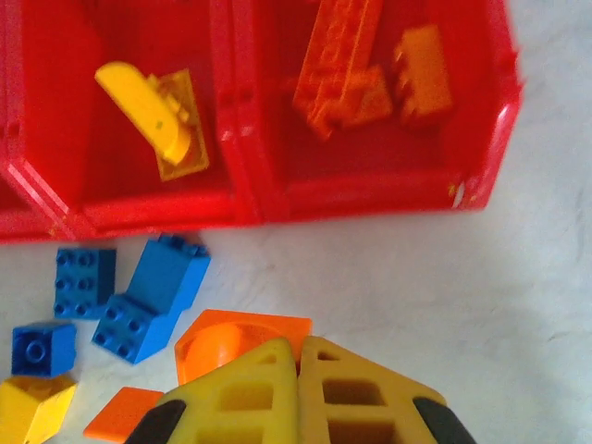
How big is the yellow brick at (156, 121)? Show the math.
True size ~ 6.6 cm
Edge pixels: (108, 63), (185, 156)
Size in the image = sqrt((185 - 108)**2 + (156 - 63)**2) = 121 px
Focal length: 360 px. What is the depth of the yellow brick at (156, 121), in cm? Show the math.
Depth = focal length * true size / size in the image = 360 * 6.6 / 121 = 19.6 cm
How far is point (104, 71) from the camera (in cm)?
20.0
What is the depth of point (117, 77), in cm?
20.0
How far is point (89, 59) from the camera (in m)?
0.24
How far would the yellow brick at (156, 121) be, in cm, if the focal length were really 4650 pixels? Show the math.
Depth = focal length * true size / size in the image = 4650 * 6.6 / 121 = 253.6 cm
